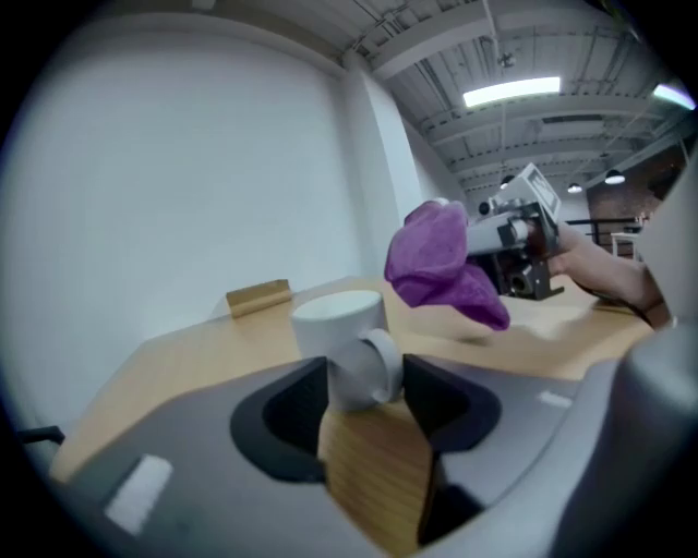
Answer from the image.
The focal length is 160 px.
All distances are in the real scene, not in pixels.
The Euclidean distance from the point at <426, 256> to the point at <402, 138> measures 62.6 in.
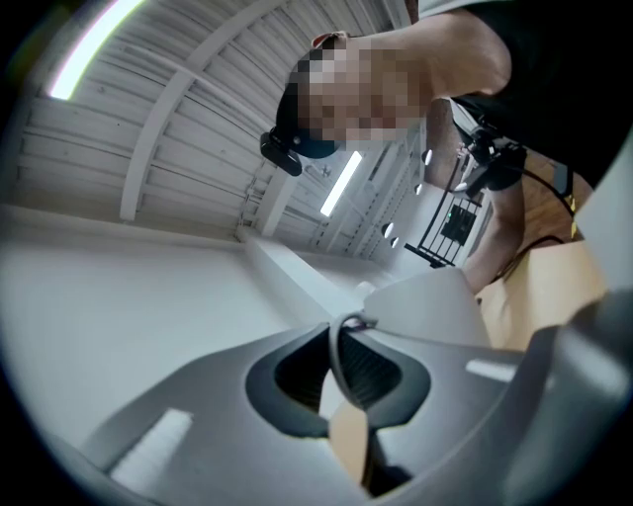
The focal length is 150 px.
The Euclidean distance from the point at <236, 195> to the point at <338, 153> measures 78.8 in.
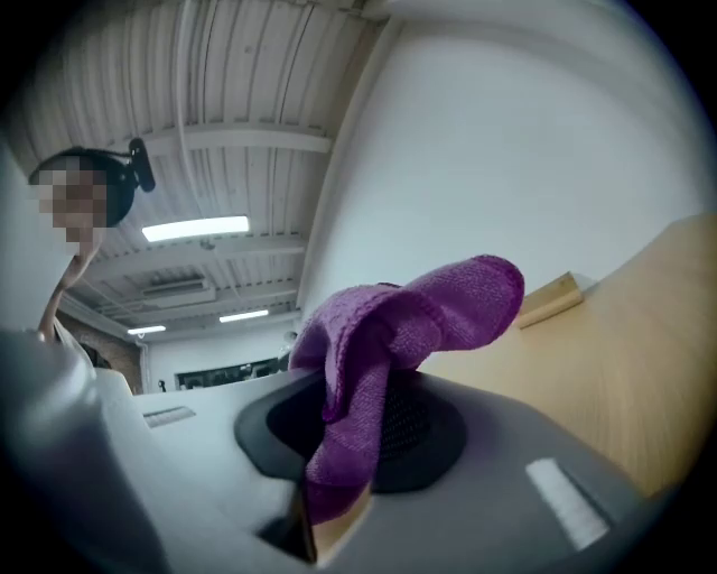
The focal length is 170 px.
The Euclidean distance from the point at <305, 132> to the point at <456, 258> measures 65.8 in.
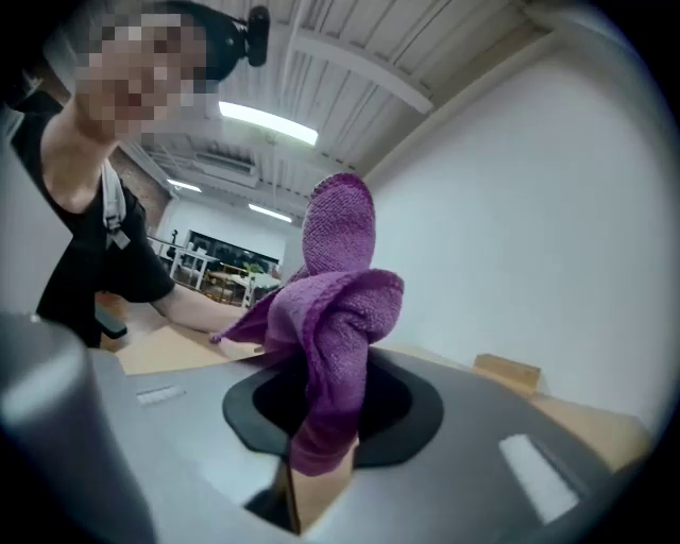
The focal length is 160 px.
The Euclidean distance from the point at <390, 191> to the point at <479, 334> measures 58.8 in.
